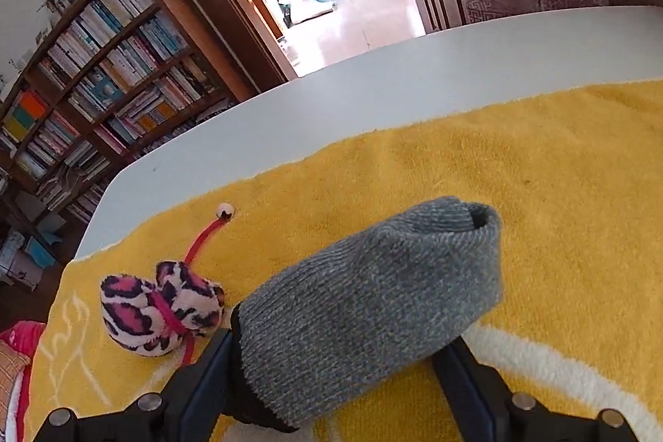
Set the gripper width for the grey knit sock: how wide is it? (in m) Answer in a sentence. Width-wise, the grey knit sock comes in at 0.045 m.
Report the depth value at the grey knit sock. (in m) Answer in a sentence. The estimated depth of the grey knit sock from the camera is 0.096 m.
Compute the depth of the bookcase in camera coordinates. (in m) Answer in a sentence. The camera is separated from the bookcase by 1.136 m.
